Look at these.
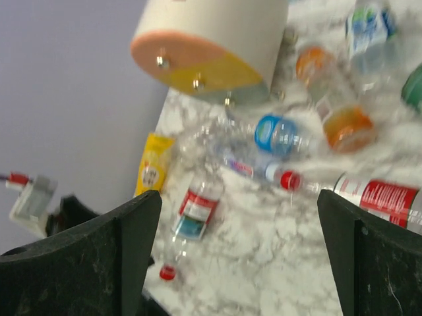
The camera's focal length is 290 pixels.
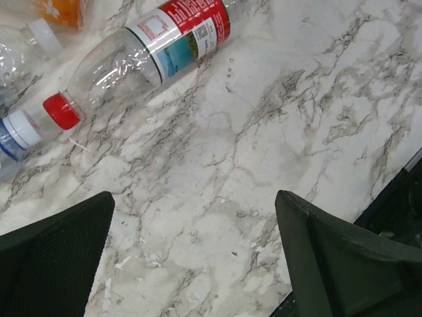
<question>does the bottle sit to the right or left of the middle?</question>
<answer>Left</answer>
